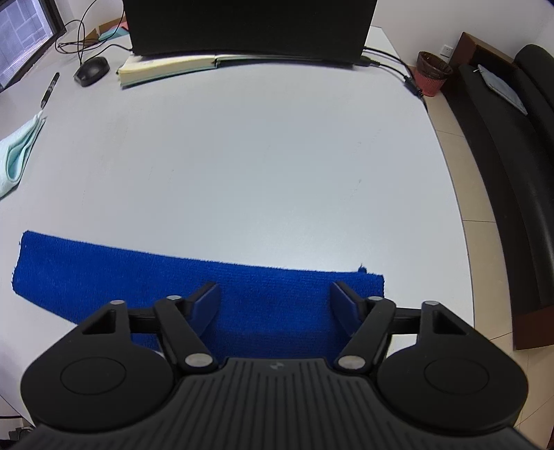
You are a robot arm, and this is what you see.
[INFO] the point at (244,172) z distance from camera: 8.8 inches
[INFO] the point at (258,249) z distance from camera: 7.7 inches
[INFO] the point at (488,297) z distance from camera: 34.8 inches
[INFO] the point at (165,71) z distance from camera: 11.2 inches
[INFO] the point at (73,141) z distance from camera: 10.0 inches
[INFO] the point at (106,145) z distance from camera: 9.7 inches
